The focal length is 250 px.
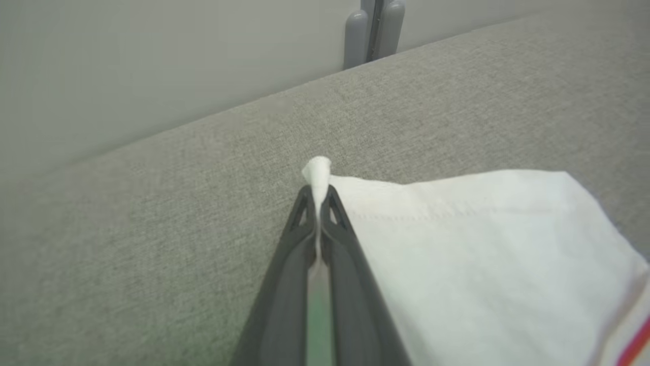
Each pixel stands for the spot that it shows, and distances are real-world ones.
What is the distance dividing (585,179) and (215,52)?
443 millimetres

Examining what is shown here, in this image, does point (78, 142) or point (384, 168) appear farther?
point (78, 142)

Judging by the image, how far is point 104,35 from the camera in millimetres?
314

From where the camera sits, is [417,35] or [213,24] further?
[417,35]

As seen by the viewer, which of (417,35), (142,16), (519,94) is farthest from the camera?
(417,35)

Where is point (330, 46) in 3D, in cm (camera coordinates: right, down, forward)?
(1.0, -22.9, 43.5)

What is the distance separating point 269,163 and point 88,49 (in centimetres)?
38.1

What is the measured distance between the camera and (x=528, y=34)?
0.18m

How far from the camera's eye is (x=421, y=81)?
15.9 cm

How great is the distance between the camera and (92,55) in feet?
1.08

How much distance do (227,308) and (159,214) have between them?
2.45 inches

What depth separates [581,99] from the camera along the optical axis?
0.14 meters

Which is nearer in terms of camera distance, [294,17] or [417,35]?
[294,17]

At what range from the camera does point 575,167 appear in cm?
11.5

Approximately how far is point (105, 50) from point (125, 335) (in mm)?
400

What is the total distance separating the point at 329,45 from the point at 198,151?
36.6 centimetres

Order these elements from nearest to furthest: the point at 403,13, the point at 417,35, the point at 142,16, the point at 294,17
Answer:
the point at 142,16 → the point at 294,17 → the point at 403,13 → the point at 417,35

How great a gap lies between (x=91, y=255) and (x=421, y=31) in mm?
558

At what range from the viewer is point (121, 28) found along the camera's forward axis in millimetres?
314

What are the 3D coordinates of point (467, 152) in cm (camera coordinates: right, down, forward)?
(7.2, -1.2, 12.6)

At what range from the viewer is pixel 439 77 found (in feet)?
0.52

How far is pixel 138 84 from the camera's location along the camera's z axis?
385mm

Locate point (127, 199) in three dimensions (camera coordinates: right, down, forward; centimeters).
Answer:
(-10.8, 1.2, 13.3)
